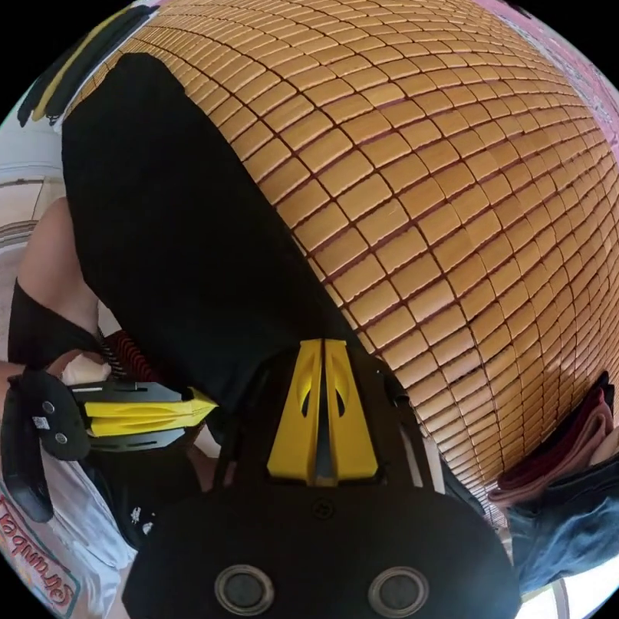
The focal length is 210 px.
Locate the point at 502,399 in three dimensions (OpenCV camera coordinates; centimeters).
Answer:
(24.5, 10.5, 18.8)

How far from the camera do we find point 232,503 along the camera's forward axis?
0.127ft

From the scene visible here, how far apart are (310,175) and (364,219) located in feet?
0.205

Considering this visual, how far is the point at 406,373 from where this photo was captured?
0.200 meters

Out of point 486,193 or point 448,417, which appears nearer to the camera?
point 486,193

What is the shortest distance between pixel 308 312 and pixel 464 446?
28.3 cm

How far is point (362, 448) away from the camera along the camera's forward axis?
58 millimetres

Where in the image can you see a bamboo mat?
[430,156]

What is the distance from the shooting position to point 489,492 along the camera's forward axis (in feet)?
0.749

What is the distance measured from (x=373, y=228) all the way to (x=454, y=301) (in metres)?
0.103

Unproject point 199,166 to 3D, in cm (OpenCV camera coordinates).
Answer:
(-11.1, -14.5, 17.7)

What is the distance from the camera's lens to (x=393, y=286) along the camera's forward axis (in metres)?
0.187

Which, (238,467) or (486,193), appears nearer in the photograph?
(238,467)

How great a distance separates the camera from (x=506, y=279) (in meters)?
0.165

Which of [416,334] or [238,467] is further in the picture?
[416,334]

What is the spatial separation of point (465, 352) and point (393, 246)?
0.133 meters

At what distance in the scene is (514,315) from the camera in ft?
0.557

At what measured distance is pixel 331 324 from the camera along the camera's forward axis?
199mm
